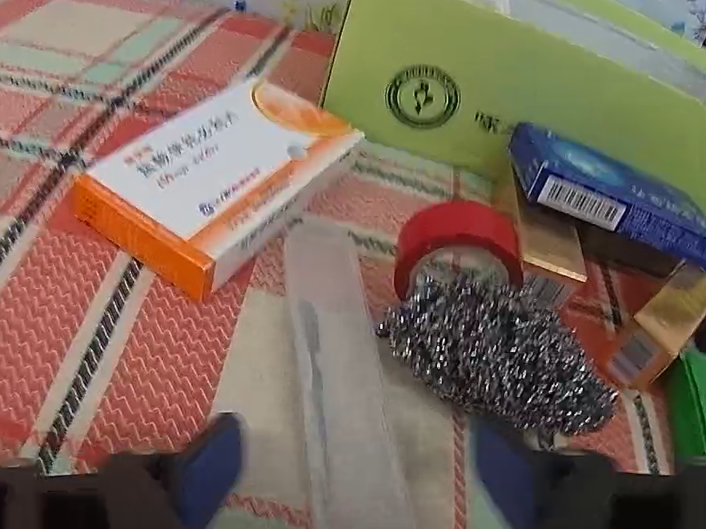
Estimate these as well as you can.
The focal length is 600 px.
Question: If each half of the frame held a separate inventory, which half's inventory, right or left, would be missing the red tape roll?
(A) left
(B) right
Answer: A

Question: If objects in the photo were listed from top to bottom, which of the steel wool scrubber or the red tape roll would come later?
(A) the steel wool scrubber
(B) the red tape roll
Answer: A

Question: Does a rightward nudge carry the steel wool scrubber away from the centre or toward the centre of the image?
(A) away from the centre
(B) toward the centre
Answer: A

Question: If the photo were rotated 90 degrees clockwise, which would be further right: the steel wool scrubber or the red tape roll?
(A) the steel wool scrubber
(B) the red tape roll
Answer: B

